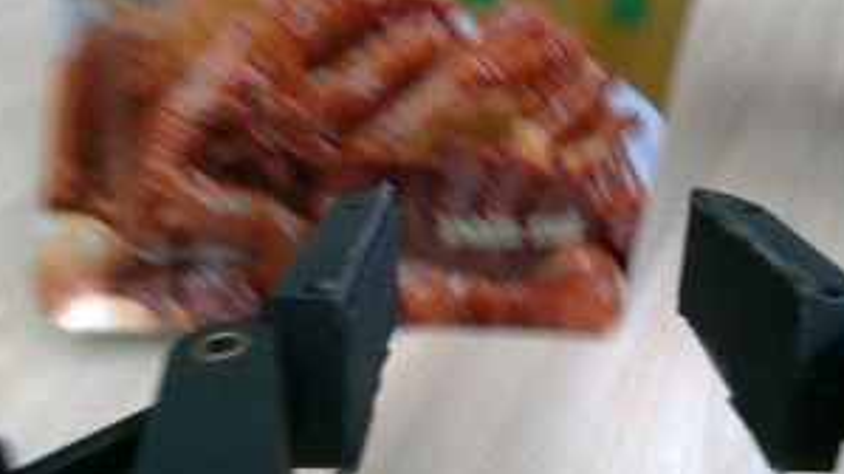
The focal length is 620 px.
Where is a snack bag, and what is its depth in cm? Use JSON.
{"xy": [357, 23], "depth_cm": 14.7}
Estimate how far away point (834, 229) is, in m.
0.24
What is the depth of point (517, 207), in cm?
16.4
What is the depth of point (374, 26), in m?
0.15
